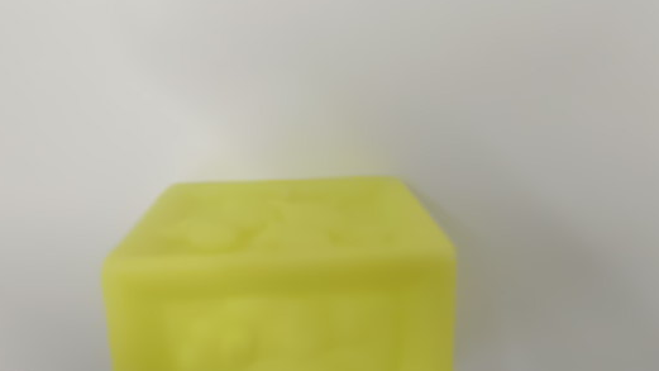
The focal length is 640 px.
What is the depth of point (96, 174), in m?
0.141
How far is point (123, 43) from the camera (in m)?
0.134
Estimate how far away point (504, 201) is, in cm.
14.4
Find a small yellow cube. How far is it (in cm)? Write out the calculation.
Location: (281, 312)
Edge pixels: (113, 353), (452, 353)
Size in the image = 452 - 113 = 339 px
Physical size: about 5.3 cm
Distance = focal length * physical size / size in the image = 640 * 5.3 / 339 = 10.0 cm
